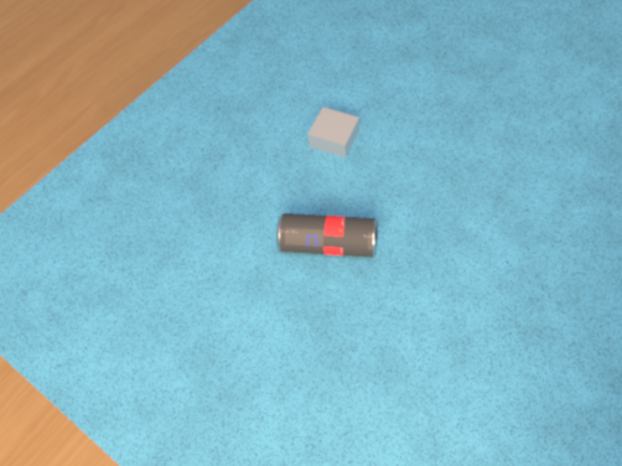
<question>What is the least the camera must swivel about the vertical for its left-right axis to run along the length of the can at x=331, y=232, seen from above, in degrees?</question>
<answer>Roughly 7°.</answer>
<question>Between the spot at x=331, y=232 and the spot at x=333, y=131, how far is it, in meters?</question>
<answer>Roughly 0.187 metres.</answer>
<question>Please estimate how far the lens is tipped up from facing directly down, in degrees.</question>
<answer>Roughly 29°.</answer>
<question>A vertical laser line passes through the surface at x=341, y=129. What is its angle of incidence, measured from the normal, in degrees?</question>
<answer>Roughly 0°.</answer>
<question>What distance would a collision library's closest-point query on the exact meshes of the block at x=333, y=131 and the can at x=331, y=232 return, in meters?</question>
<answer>Roughly 0.124 metres.</answer>
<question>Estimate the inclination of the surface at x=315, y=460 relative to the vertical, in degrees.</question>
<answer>Roughly 90°.</answer>
